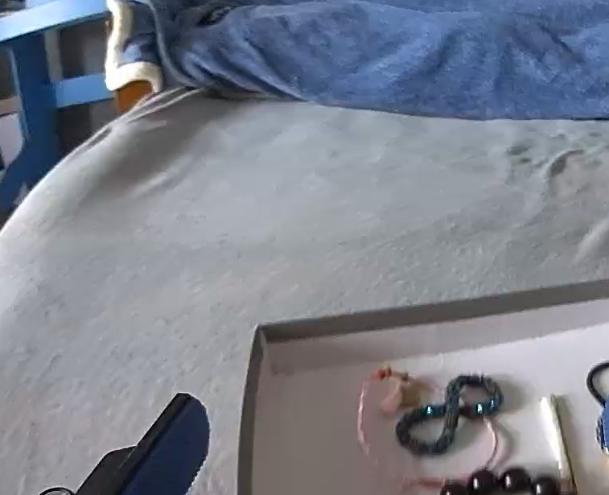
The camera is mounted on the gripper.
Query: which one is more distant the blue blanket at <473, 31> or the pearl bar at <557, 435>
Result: The blue blanket
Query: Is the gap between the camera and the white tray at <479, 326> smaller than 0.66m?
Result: Yes
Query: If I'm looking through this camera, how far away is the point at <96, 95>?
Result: 1.603m
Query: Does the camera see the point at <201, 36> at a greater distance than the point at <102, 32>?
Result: No
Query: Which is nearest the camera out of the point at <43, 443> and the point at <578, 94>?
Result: The point at <43, 443>
